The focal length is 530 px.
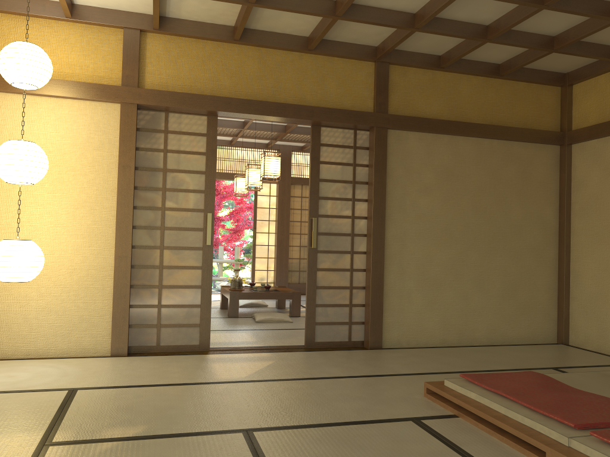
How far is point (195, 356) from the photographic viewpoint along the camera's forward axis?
183 inches

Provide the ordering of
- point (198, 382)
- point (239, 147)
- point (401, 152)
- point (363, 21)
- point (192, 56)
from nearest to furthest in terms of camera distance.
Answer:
point (198, 382) → point (363, 21) → point (192, 56) → point (401, 152) → point (239, 147)

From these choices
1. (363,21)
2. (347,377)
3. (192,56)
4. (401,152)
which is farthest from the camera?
(401,152)

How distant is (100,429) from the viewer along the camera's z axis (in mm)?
2809

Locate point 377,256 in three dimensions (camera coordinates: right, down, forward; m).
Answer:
(0.73, 0.28, 5.29)

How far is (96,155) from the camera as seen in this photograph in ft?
15.2

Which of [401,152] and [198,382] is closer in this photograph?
[198,382]

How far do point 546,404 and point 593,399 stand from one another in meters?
0.32

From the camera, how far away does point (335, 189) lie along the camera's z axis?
537 centimetres

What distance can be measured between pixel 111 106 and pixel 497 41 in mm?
3506

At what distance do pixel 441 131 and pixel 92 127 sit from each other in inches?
134

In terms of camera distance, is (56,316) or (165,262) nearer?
(56,316)

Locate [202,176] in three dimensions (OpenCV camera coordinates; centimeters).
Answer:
(-97, -49, 501)

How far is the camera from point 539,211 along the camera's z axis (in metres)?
5.89

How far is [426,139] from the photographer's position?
18.1 feet

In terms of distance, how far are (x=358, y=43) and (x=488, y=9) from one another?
131 cm

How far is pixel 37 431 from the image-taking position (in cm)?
276

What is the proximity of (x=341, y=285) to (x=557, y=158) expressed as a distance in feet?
9.55

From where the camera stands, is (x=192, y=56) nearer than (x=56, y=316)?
No

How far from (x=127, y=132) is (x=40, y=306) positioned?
166cm

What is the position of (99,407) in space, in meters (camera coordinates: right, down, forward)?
(-1.24, 1.08, 3.17)

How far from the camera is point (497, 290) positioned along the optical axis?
5721 millimetres

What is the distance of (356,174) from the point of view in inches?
214
